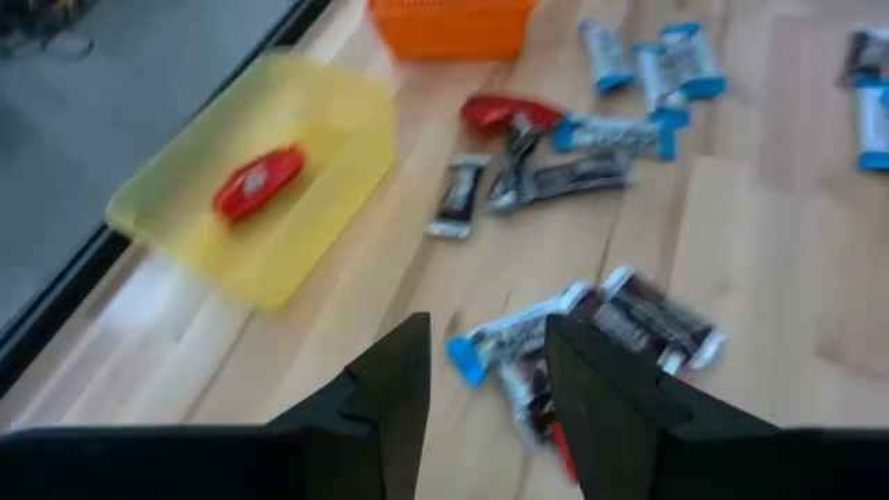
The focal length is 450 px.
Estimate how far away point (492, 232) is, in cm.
33.6
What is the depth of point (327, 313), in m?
0.317
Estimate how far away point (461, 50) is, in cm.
42.5
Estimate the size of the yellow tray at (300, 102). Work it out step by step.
True size: about 19.3 cm
Opposite edges: (187, 264), (341, 69)
Size in the image = sqrt((341 - 187)^2 + (264 - 69)^2) = 248 px
